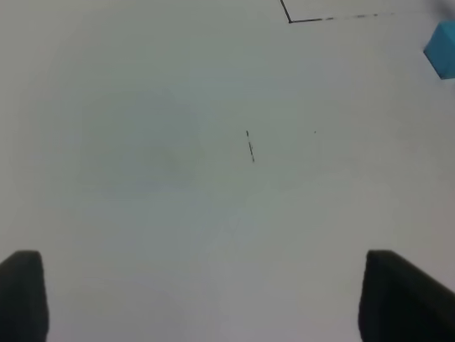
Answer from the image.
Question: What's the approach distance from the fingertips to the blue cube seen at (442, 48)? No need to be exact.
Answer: About 38 centimetres, forward only.

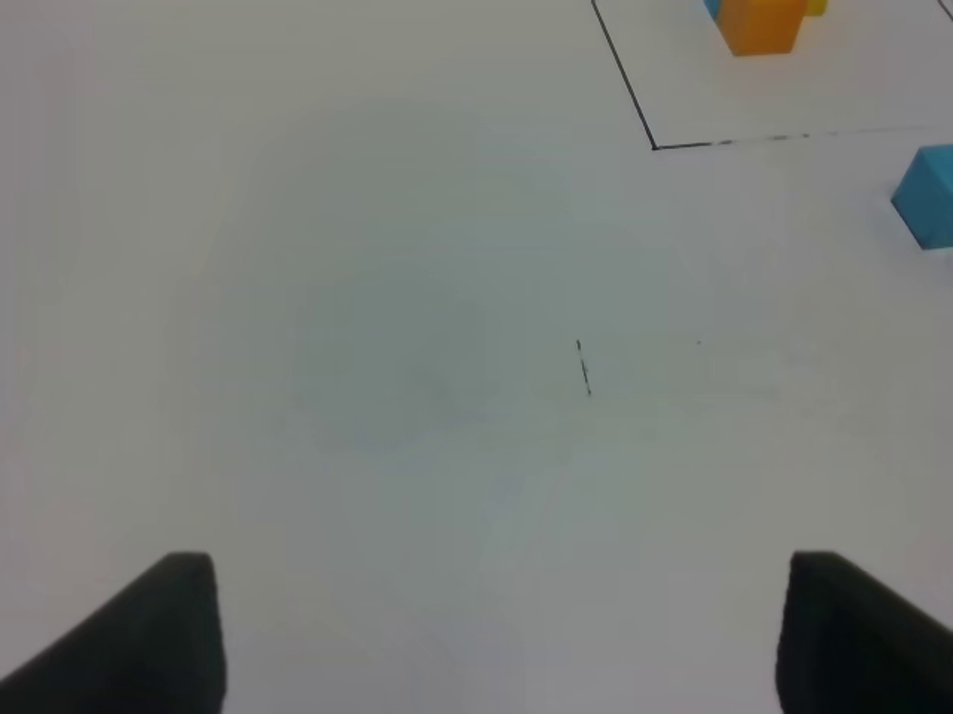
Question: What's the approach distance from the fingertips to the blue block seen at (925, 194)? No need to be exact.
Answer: About 38 centimetres, forward only.

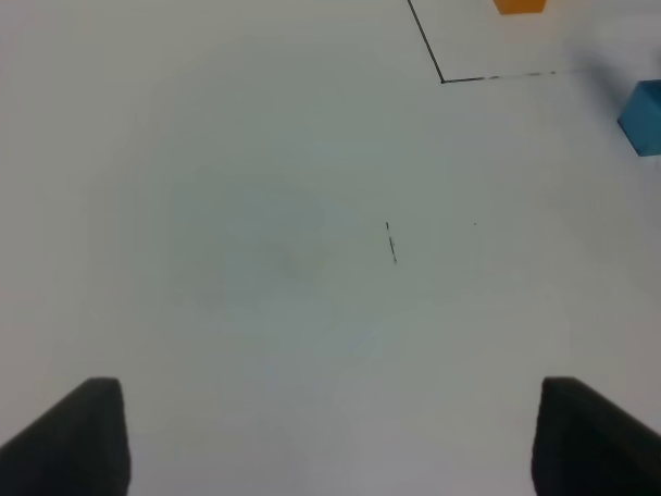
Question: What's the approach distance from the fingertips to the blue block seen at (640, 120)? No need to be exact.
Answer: About 38 centimetres, forward only.

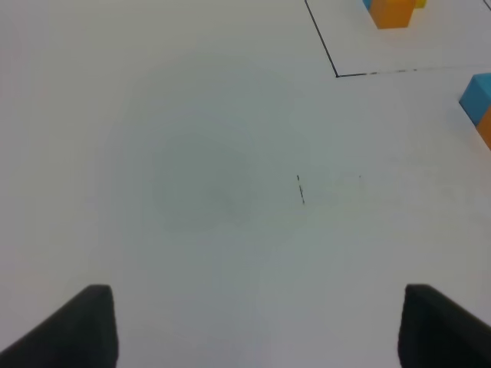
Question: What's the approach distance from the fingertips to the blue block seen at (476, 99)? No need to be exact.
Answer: About 38 centimetres, forward only.

